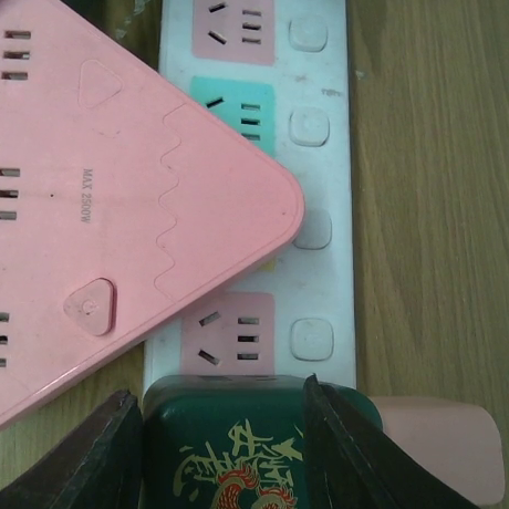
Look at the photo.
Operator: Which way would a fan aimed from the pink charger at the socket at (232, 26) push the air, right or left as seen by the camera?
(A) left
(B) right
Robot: B
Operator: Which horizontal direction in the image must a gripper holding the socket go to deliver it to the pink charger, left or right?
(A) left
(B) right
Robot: A
